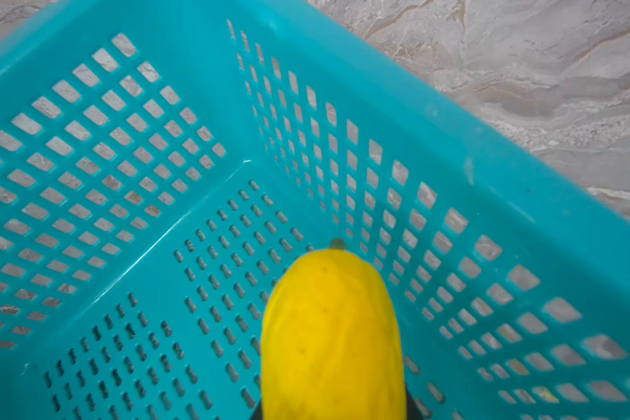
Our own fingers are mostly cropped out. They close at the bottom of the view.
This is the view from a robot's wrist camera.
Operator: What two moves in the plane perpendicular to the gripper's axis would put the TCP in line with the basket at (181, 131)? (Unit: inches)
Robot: 3.6 in to the left, 2.0 in up
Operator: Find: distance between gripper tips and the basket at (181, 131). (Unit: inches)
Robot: Approx. 6.3 in
